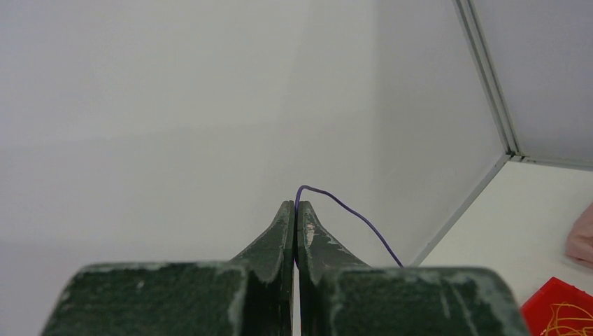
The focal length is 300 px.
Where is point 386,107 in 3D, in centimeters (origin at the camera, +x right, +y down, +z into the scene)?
(19.2, -13.9, 68.3)

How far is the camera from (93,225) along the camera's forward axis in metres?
0.462

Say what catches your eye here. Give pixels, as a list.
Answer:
- purple cable (349, 209)

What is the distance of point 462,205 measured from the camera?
83.7 cm

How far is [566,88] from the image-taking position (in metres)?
0.691

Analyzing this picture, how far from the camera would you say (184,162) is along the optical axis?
0.509m

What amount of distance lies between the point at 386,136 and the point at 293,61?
277 mm

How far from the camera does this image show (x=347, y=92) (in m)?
0.633

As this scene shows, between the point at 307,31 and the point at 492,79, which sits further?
the point at 492,79

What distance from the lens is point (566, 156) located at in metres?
0.796

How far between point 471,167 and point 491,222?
0.173 meters

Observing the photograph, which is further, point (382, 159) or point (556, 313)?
point (382, 159)

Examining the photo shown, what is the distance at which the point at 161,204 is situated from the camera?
50.2cm

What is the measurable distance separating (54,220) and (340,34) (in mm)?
584

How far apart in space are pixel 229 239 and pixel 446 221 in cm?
59.2

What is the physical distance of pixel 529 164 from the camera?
2.649ft

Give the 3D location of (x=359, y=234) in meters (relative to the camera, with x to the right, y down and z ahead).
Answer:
(0.135, 0.151, 0.700)

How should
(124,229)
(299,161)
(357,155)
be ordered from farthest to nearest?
(357,155) > (299,161) > (124,229)
